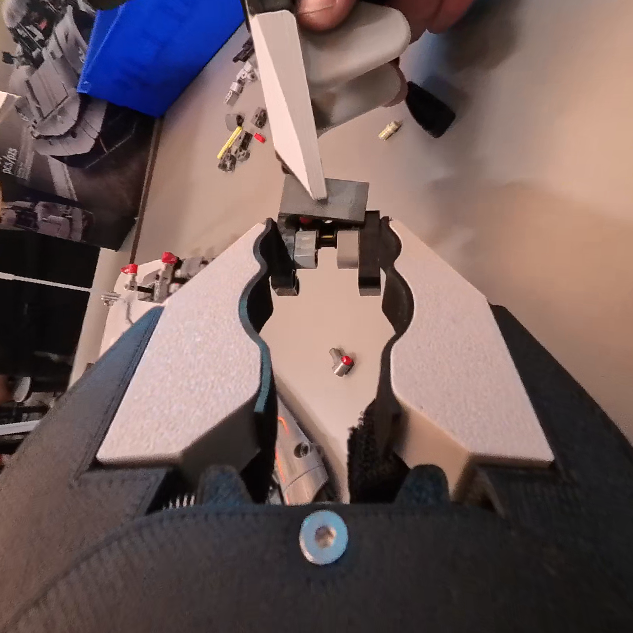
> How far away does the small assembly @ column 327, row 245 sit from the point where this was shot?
The small assembly @ column 327, row 245 appears at a camera distance of 5.7 in.
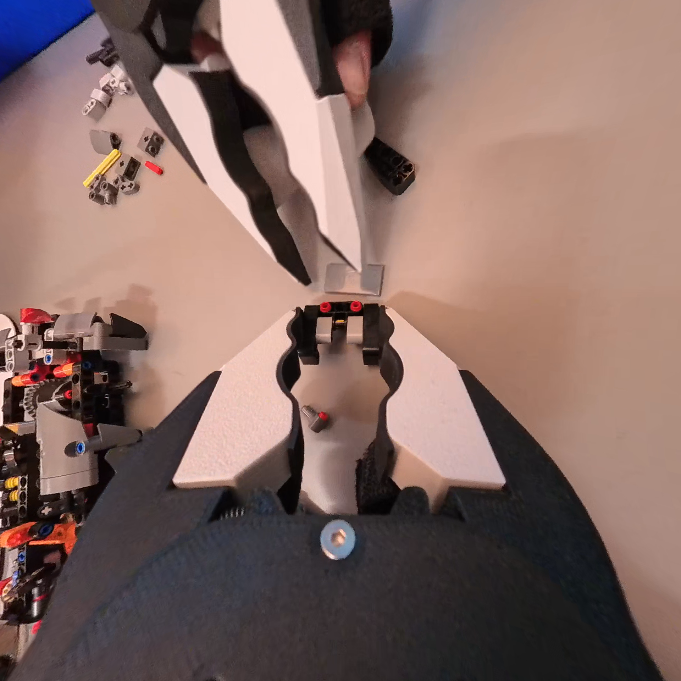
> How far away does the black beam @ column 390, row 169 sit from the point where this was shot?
The black beam @ column 390, row 169 appears at a camera distance of 6.0 in.
